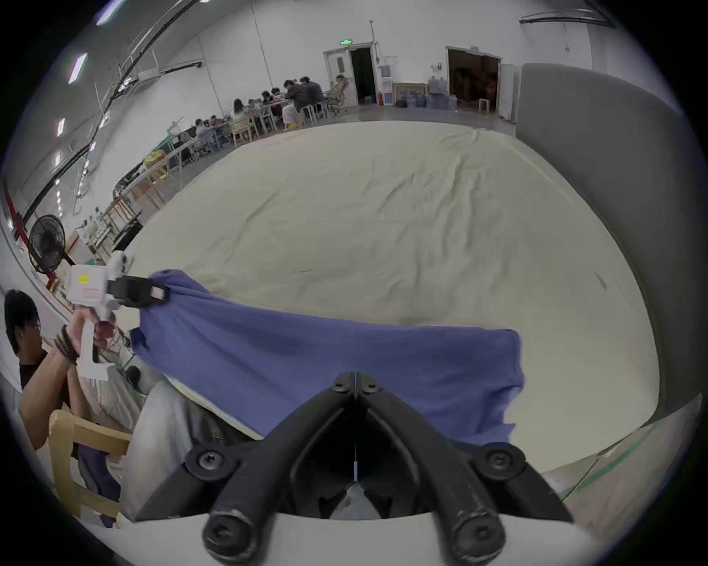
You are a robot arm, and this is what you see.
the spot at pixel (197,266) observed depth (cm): 39.5
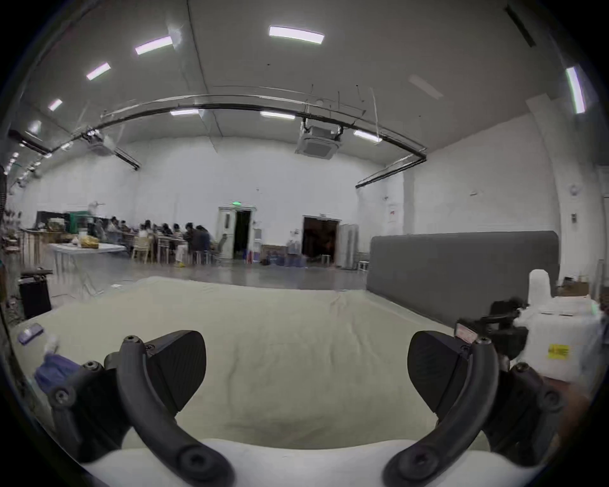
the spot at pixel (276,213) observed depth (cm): 722.3
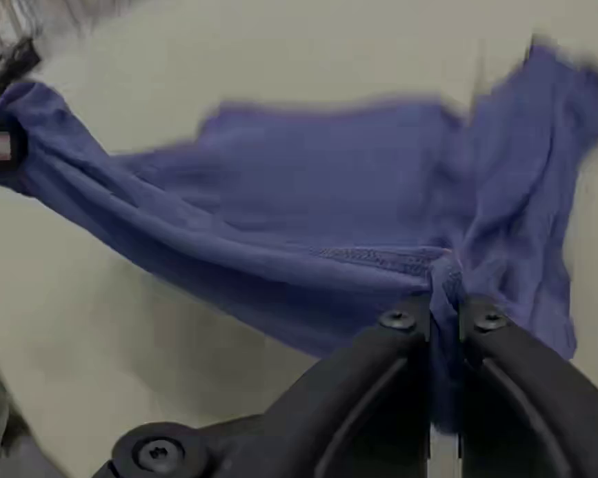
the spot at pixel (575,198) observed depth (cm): 27.9
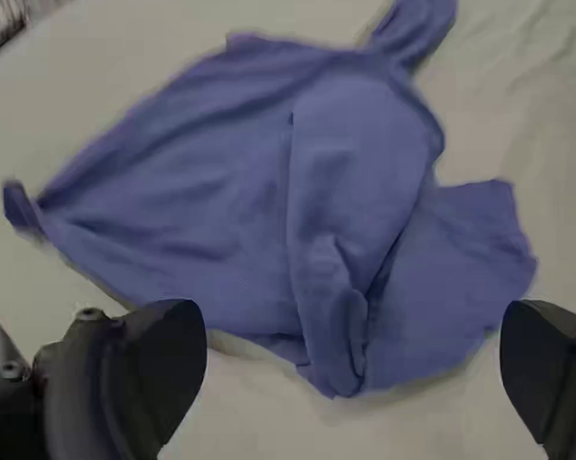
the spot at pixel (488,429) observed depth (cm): 15.5
